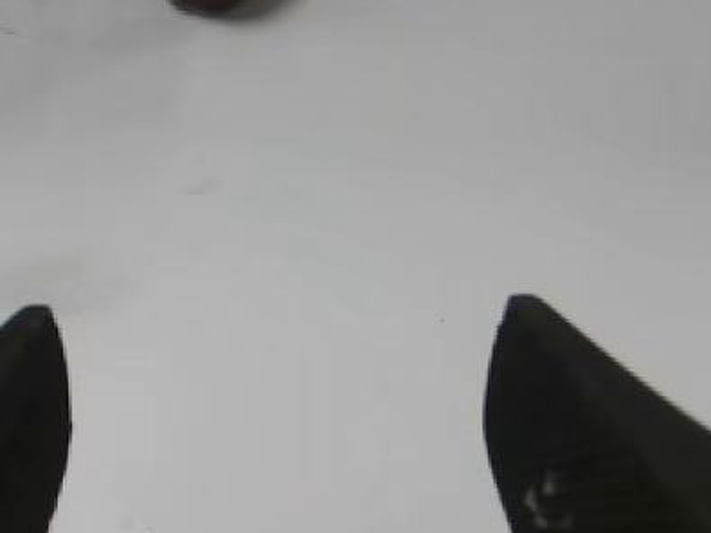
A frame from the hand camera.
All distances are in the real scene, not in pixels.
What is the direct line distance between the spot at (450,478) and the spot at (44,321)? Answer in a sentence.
The straight-line distance between the spot at (450,478) and the spot at (44,321) is 9.9 in.
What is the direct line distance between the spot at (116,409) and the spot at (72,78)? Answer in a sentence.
The straight-line distance between the spot at (116,409) and the spot at (72,78) is 7.2 in.
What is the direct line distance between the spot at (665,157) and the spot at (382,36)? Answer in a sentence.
The straight-line distance between the spot at (665,157) and the spot at (382,36) is 6.0 in.
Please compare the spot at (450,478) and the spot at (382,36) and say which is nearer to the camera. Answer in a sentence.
Of the spot at (450,478) and the spot at (382,36), the camera is closer to the spot at (450,478).
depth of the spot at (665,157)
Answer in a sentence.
The spot at (665,157) appears at a camera distance of 16.7 in.
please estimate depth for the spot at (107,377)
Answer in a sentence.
From where the picture was taken, the spot at (107,377) is about 13.8 in away.
